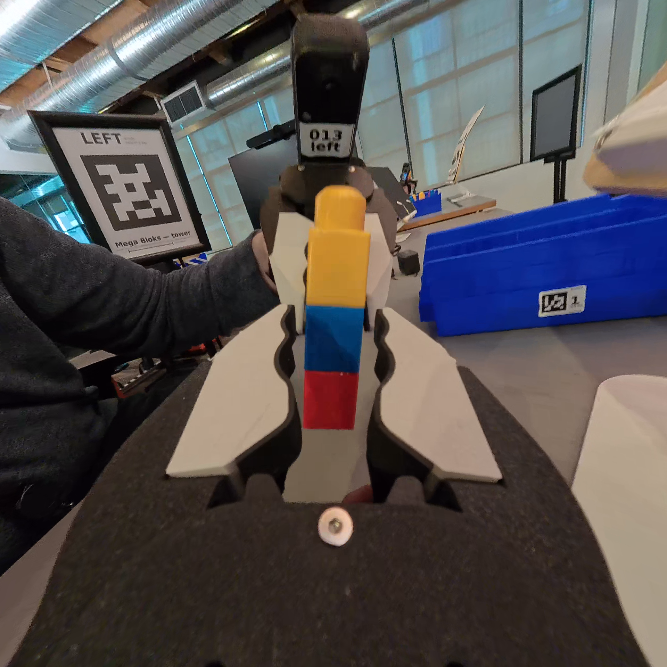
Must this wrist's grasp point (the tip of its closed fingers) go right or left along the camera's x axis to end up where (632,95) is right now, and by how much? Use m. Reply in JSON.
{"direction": "right", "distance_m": 3.509}

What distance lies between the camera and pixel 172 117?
13.644 feet

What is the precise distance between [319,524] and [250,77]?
522.4cm

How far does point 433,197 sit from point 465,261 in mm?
1787

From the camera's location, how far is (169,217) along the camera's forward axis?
709 mm

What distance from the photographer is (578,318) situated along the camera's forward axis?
0.31 metres

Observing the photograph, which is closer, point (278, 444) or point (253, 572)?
point (253, 572)

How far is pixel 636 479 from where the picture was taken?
15.9cm

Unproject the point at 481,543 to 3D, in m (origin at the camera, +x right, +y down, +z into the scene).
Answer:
(0.025, 0.036, 0.047)

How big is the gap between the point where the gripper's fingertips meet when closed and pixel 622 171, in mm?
165

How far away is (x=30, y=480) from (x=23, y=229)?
0.26 m

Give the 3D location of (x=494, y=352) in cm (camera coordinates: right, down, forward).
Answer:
(17.7, 2.1, 30.8)

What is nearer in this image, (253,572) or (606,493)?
(253,572)

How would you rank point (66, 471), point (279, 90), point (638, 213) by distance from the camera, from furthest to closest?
1. point (279, 90)
2. point (638, 213)
3. point (66, 471)

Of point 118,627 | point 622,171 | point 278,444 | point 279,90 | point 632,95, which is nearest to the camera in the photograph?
point 118,627

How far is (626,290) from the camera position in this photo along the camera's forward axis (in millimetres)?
279

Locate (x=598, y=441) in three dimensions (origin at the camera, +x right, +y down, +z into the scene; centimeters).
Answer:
(17.4, 7.1, 18.4)

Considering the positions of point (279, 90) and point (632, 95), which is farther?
point (279, 90)

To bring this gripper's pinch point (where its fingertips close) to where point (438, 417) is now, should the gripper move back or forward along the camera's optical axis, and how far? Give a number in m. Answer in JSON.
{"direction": "back", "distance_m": 0.069}

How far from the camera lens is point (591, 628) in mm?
42

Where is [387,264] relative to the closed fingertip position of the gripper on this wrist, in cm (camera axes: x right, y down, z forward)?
(3.4, -3.4, 3.9)

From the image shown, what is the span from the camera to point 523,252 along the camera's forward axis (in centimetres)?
28.3

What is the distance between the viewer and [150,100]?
4191mm

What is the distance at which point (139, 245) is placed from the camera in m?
0.68

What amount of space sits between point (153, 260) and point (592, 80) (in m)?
5.53

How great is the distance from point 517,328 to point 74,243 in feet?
1.79

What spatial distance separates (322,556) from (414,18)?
214.26 inches
